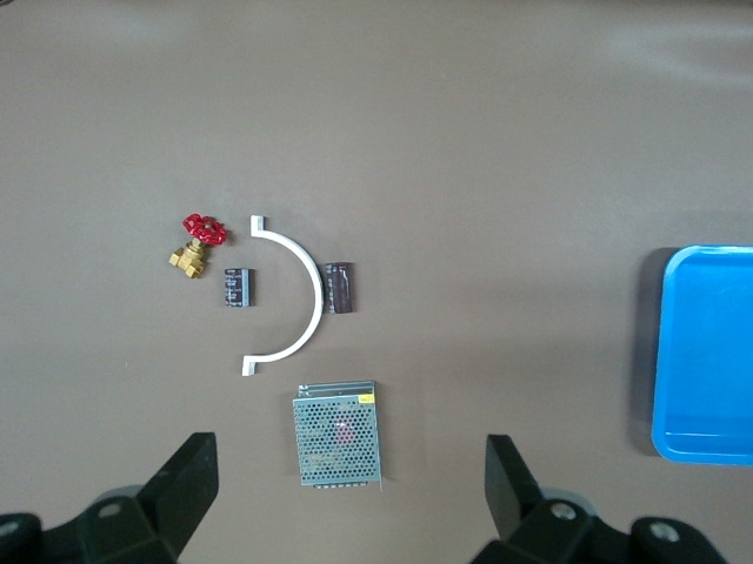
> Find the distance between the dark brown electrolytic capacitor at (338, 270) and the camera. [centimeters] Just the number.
56.2
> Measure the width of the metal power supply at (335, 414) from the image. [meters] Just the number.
0.097
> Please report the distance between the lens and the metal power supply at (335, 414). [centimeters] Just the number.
54.7
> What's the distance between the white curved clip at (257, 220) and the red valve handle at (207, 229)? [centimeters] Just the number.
5.8
